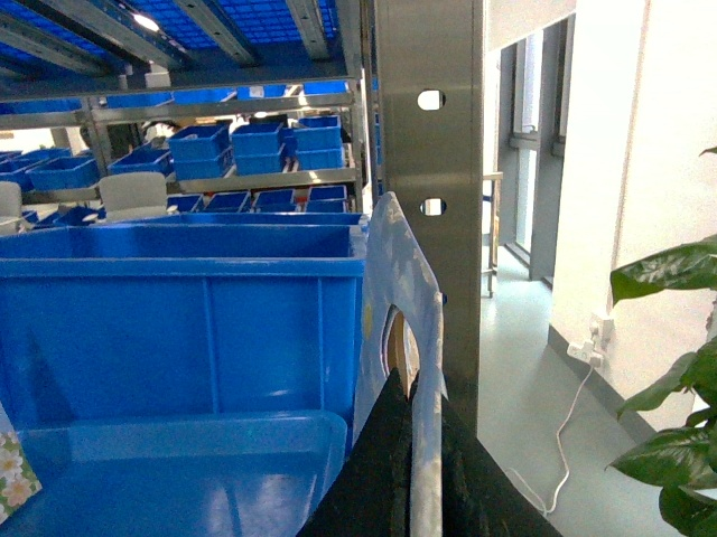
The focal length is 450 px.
**Question:** I need to know which of the steel post at (433,145) and the point at (620,148) is farther from the camera.
**Answer:** The point at (620,148).

**Question:** How much farther than the point at (403,483) is the point at (409,110) from the camera?
**Answer:** 15.2 cm.

**Question:** At what distance from the camera does the point at (413,144) appear?
**Answer:** 22.4 cm.

**Question:** Estimate depth: the point at (57,450).
**Answer:** 40.5 cm.

**Question:** Check whether the point at (177,345) lies at a greater depth than the point at (626,105).
**Answer:** Nope.

